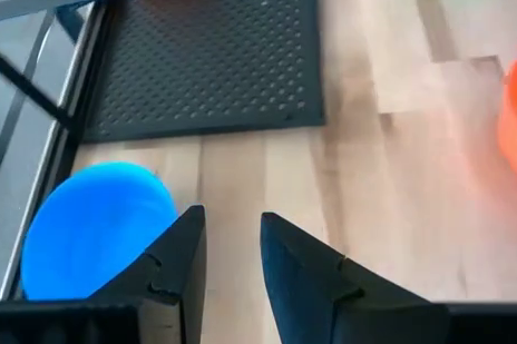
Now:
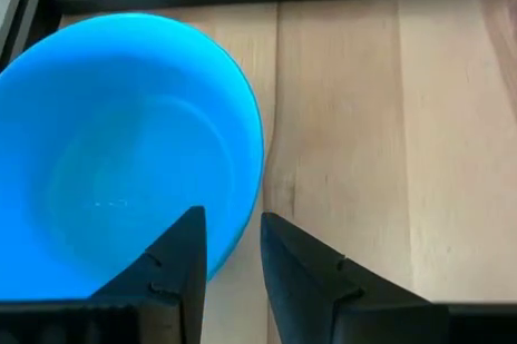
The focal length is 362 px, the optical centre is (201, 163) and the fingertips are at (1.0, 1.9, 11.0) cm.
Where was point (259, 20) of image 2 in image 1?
[190, 146]
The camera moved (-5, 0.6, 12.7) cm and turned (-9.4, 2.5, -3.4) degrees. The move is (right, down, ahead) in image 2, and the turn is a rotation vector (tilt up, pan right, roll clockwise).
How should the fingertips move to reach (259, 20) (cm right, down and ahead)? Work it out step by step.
In image 1: (190, 146)
Lens distortion: small
Corrected for the turn = (190, 146) rotated by (9.4, -2.5, 3.4) degrees = (177, 84)
Parallax in x = 177 - 259 = -82 px
Pixels from centre = 177 - 201 = -24 px
Depth = (focal length * move right - pixels from centre * move ahead) / parallax = (362 * (-5) - (-24) * 12.7) / (-82) = (-1810 - (-304.8)) / (-82) = -1505.2 / (-82) = 18.4 cm
Right of the camera = (x - centre x) * depth / focal length = (259 - 201) * 18.4 / 362 = 2.9 cm
Down from the camera = (y - centre y) * depth / focal length = (20 - 163) * 18.4 / 362 = -7.3 cm
From the fingertips = (right, down, depth) - fingertips = (2.9, -7.3, 18.4) - (1.0, 1.9, 11.0) = (1.9, -9.2, 7.4) cm
Would closing now pinch that exact spot? no
